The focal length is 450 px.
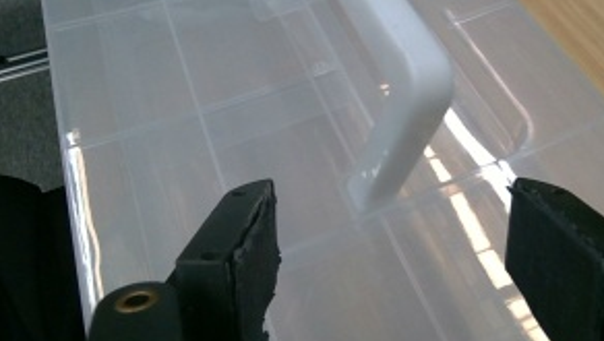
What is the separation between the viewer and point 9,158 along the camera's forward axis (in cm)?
122.7

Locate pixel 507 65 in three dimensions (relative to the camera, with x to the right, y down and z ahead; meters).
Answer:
(0.183, -0.094, 0.381)

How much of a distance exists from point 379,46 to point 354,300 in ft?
0.68

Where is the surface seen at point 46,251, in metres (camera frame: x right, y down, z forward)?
(-0.200, 0.064, 0.377)

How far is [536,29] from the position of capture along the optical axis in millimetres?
399

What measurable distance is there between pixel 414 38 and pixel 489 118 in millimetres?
279

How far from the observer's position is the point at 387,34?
0.11 meters

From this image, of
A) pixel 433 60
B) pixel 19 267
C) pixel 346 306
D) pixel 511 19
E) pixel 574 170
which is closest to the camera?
pixel 433 60

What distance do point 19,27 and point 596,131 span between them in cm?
163.7

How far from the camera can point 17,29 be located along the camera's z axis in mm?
1479

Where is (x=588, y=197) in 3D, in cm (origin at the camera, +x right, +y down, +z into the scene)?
(21.4, 2.0, 31.2)

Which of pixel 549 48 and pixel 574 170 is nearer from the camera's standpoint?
pixel 574 170

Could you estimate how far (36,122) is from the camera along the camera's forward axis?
4.187ft

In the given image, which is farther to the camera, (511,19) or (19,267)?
(511,19)

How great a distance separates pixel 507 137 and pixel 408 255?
0.437 feet

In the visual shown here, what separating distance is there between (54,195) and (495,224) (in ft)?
1.28

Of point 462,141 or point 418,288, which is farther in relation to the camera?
point 462,141

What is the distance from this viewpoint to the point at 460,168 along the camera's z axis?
1.086ft

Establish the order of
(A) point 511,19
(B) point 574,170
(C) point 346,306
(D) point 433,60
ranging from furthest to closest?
(A) point 511,19 > (B) point 574,170 > (C) point 346,306 > (D) point 433,60

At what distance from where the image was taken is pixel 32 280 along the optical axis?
0.35 m

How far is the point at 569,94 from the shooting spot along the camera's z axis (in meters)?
0.36

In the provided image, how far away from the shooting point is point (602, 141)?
0.33 metres

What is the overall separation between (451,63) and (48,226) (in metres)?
0.37
